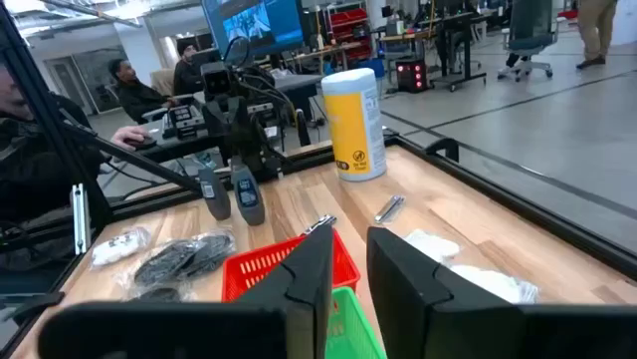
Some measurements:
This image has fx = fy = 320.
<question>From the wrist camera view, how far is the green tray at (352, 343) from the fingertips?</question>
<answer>266 mm</answer>
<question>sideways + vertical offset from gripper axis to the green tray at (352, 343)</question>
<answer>24 mm right, 215 mm down</answer>
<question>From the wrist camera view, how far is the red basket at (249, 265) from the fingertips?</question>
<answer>347 mm</answer>
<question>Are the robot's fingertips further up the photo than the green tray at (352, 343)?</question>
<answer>yes</answer>
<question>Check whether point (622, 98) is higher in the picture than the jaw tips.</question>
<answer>yes</answer>
